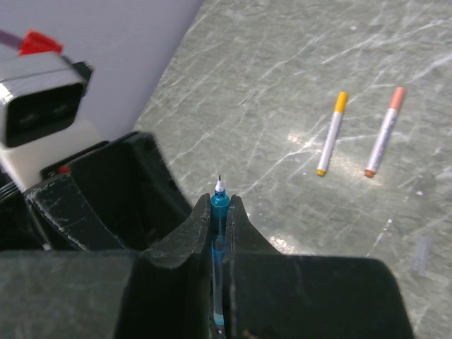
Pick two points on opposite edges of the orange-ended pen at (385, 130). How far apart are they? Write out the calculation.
True span ≈ 12.4 cm
Opposite edges: (368, 176), (401, 88)
Apparent span = sqrt((401 - 368)^2 + (176 - 88)^2) = 94 px
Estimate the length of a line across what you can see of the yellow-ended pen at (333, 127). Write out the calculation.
True span ≈ 12.4 cm
Opposite edges: (320, 175), (344, 91)
Apparent span = sqrt((344 - 320)^2 + (175 - 91)^2) = 87 px
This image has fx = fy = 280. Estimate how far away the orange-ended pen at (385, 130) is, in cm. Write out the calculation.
Depth = focal length * true span / apparent span = 280 * 12.4 / 94 = 36.9 cm
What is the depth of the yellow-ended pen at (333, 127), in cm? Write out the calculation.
Depth = focal length * true span / apparent span = 280 * 12.4 / 87 = 39.9 cm
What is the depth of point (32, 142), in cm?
16.1
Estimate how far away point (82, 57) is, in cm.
49.6
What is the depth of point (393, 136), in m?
0.36
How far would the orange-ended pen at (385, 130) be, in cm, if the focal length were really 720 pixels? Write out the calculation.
Depth = focal length * true span / apparent span = 720 * 12.4 / 94 = 95.0 cm
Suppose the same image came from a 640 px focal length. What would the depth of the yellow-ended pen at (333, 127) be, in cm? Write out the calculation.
Depth = focal length * true span / apparent span = 640 * 12.4 / 87 = 91.2 cm
